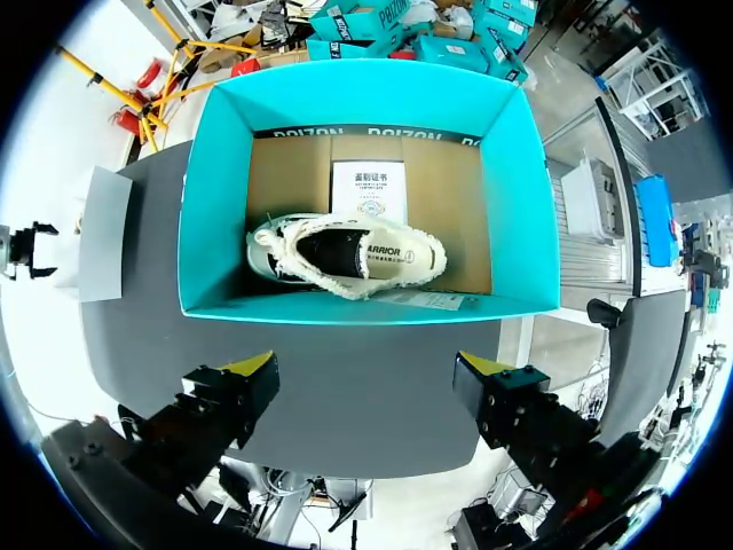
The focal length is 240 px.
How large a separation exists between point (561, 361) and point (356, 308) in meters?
1.733

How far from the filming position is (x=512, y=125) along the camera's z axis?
23.9 centimetres

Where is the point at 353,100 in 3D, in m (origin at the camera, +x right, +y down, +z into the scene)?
(-0.020, -0.233, 0.264)

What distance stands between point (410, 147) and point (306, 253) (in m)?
0.234

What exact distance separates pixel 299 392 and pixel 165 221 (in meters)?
0.415

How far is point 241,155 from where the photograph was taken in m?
0.301

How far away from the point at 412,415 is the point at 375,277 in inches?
9.80

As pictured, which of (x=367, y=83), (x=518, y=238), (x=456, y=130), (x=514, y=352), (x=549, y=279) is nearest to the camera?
(x=549, y=279)

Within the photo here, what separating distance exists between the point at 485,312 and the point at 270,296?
0.261 meters

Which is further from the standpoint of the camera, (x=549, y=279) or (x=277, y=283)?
(x=277, y=283)

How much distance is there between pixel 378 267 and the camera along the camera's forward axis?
0.315 meters

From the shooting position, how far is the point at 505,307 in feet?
0.743

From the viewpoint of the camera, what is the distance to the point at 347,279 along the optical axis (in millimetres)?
279

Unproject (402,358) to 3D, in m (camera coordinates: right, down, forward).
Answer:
(0.053, 0.131, 0.351)

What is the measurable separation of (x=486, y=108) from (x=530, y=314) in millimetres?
279

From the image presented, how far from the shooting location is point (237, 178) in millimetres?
300

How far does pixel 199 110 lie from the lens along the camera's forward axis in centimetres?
107.7

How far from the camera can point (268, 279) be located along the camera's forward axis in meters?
0.300

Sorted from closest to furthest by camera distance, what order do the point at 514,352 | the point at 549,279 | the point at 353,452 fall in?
the point at 549,279 → the point at 353,452 → the point at 514,352

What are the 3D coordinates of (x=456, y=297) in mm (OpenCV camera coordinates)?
(109, 30, 283)

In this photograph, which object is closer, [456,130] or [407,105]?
[407,105]

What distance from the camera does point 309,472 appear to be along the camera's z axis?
35.3 cm

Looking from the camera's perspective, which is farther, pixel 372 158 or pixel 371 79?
pixel 372 158
